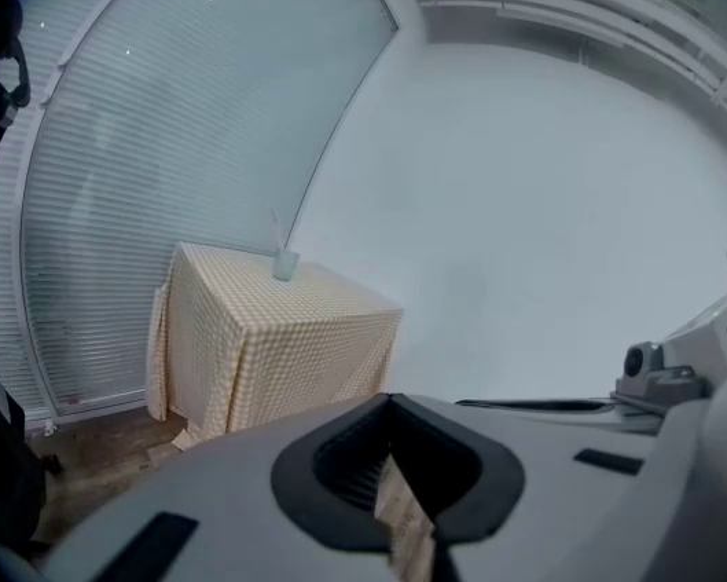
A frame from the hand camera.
### Are the camera and point (x=344, y=178) less than 60 cm apart? Answer yes or no.
No

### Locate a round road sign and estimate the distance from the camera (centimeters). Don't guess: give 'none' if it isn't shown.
none

### Could you tell me how far apart the cup at (x=283, y=264) and point (x=540, y=168) really are? Don't guess: give 'none' if it isn't shown.
~111.6 cm

### Could you tell me how far apart point (x=547, y=242) and point (x=517, y=274) really are?
~19.4 cm

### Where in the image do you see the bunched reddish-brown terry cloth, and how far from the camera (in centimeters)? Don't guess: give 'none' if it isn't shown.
none

